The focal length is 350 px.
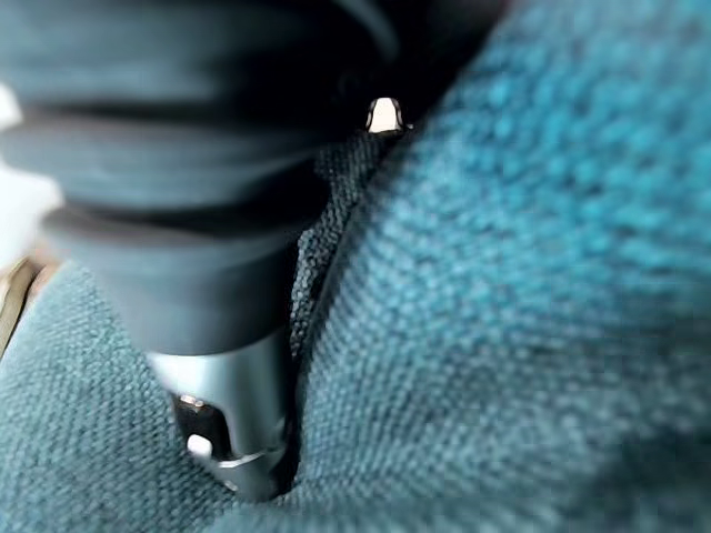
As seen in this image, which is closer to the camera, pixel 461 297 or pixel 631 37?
pixel 631 37

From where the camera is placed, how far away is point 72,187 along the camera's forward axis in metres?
0.059

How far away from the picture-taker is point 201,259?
0.206ft

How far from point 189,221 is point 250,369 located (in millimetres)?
32

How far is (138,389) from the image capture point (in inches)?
3.19

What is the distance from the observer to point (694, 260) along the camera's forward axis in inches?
1.73

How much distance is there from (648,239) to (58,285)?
0.131 meters

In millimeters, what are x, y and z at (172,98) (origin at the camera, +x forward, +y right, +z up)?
(49, -24, 26)

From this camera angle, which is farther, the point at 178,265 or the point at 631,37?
the point at 178,265

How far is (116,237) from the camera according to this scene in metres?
0.063

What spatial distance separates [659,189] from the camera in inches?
1.77

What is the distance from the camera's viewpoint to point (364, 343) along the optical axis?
7.0 centimetres

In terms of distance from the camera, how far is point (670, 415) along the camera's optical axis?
4.7 cm

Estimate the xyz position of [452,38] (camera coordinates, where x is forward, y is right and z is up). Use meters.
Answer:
(0.061, 0.019, 0.043)

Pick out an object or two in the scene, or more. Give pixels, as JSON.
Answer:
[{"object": "cushion", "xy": [500, 278]}]

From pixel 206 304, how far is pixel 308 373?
2.5 centimetres

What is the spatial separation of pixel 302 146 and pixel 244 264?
0.024m
